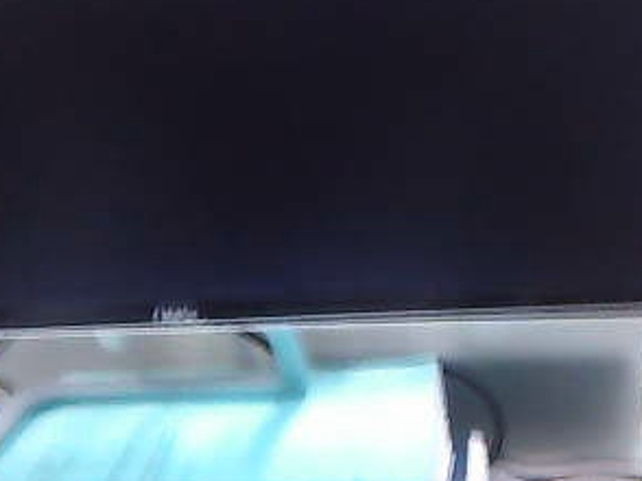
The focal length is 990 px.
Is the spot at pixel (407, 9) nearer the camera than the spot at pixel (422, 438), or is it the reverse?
spot at pixel (407, 9)
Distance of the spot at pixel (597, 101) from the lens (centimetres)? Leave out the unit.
46.6
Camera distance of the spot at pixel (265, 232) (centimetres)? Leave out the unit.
50.5
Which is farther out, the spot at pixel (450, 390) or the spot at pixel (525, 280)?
spot at pixel (450, 390)
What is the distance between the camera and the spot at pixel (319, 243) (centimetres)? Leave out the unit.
50.3
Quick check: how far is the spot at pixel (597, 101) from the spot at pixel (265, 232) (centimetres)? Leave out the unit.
17.5
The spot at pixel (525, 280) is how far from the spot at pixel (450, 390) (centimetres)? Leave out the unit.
21.3
